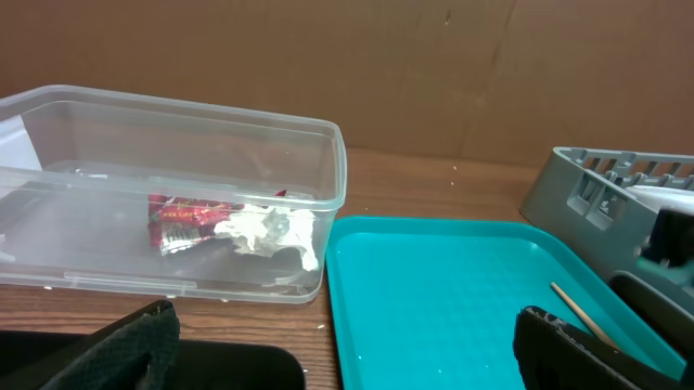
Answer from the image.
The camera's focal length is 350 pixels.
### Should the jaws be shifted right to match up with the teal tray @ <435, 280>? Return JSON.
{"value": true}

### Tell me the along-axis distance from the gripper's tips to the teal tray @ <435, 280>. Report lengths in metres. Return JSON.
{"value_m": 0.217}

